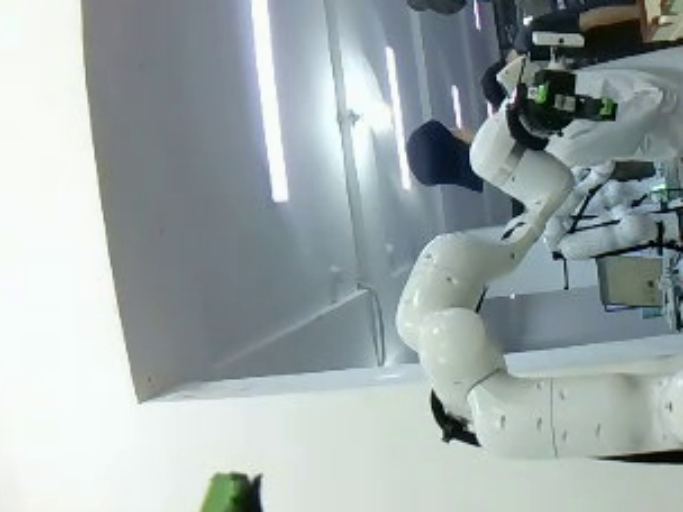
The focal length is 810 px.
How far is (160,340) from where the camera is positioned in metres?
2.371

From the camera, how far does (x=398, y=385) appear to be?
1.976 m

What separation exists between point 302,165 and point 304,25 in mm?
686

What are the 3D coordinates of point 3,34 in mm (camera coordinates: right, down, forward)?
(-1027, -639, 2216)

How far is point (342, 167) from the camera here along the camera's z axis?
3.895m

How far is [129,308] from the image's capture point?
2.248 meters

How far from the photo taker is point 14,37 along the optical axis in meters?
2.206

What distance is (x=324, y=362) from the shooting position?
3442mm

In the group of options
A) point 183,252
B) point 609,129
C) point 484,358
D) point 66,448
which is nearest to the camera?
point 484,358

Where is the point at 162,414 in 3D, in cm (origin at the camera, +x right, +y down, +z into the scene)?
(-50.3, 43.3, 218.5)

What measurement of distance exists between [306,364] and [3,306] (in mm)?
1334

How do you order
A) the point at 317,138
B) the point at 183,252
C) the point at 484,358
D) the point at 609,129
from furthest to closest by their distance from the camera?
1. the point at 317,138
2. the point at 183,252
3. the point at 609,129
4. the point at 484,358

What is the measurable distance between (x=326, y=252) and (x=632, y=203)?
137.6cm

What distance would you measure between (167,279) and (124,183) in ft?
1.089

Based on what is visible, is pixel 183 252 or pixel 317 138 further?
pixel 317 138

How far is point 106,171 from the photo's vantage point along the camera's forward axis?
2222 mm

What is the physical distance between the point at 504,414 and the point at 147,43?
1.887 metres

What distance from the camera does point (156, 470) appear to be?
7.269 ft

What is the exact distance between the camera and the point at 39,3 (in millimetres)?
2173

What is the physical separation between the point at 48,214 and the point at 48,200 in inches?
1.49

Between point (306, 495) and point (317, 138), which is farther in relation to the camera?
point (317, 138)

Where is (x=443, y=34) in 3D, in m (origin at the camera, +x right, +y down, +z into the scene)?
(0.682, -1.540, 5.444)
